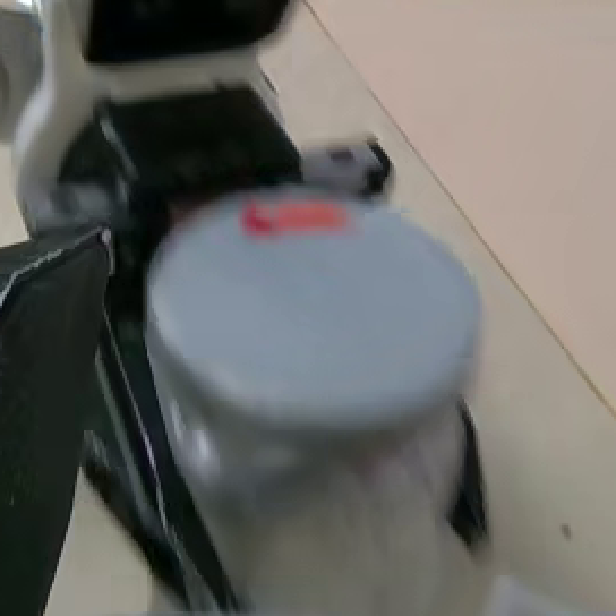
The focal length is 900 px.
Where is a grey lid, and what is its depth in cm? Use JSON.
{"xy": [331, 329], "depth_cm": 11.7}
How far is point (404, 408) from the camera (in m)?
0.11
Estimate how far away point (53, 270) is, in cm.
8.3
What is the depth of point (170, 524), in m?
0.14
